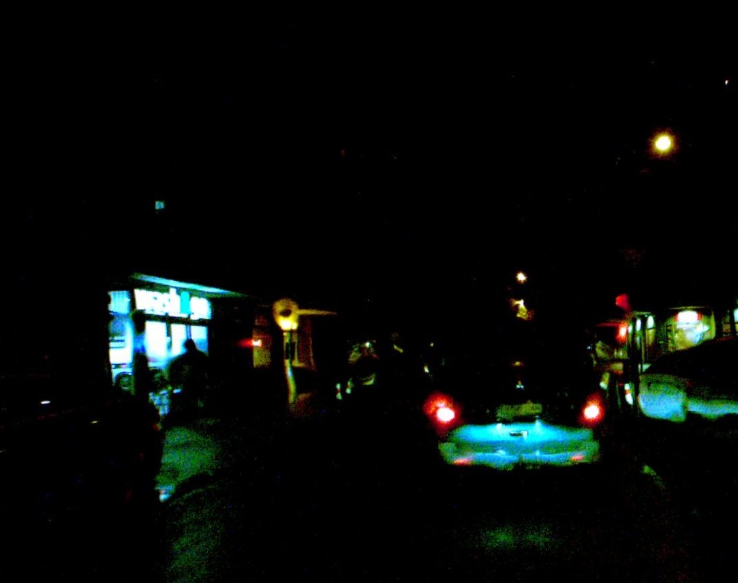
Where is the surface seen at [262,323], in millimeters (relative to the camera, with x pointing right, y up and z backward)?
(-3013, -1005, -21277)

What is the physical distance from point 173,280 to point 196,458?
4.86 m

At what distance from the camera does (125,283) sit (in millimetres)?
14378

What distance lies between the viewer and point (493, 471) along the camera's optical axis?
6.76 meters

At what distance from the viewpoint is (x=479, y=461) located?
6766 millimetres

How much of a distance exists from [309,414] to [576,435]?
465 inches

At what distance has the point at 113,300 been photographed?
1445cm

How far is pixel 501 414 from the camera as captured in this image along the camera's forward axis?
6804mm

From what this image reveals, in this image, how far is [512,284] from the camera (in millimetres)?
6835

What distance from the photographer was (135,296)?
14421mm

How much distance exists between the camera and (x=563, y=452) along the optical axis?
6.55m

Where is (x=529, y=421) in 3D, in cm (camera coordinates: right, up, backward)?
(170, -135, -672)

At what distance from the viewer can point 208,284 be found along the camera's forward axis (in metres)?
15.7

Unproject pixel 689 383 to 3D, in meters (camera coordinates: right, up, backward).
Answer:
(4.44, -1.24, -8.42)
